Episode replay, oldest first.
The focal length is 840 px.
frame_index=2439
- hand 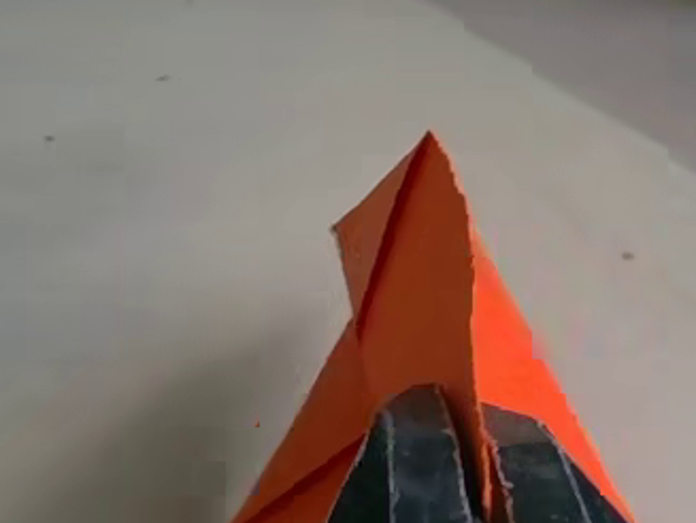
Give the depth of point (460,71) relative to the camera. 12.2 in
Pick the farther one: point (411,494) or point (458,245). point (458,245)
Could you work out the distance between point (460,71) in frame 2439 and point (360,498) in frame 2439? 10.2 in
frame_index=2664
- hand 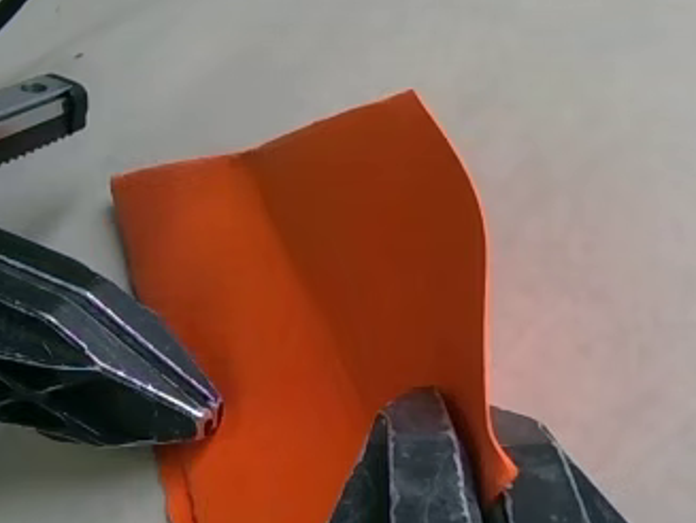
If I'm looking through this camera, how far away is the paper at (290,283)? 5.7 in
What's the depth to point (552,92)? 6.0 in
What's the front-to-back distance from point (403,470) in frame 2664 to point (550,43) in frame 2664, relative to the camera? 3.4 in
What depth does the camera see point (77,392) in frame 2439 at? 7.2 in
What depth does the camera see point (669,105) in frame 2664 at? 5.6 in
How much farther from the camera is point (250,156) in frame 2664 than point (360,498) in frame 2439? 3.9 in
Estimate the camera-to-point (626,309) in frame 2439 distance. 8.3 in
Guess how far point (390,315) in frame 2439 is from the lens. 4.6 in
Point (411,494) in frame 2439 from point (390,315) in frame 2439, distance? 1.9 in
